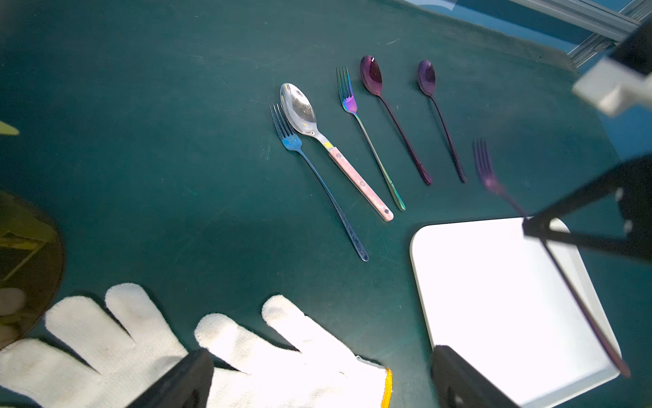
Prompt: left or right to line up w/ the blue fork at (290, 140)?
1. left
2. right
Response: 1

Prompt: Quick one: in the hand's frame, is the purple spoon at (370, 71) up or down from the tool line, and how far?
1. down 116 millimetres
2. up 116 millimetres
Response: 2

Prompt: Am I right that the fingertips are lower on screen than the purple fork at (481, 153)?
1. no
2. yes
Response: 2

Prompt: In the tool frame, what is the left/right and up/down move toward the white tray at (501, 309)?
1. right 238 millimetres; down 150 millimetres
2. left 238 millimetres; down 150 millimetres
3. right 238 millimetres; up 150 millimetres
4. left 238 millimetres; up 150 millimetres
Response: 1

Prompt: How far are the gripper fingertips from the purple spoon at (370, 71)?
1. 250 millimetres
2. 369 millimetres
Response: 2

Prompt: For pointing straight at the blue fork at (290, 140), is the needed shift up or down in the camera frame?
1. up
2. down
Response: 1

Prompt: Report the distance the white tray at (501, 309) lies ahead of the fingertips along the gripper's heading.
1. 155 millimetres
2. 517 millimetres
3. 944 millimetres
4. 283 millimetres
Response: 1

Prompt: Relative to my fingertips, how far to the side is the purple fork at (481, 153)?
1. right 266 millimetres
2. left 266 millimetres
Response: 1

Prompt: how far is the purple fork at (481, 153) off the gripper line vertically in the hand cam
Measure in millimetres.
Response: Up 4 millimetres.

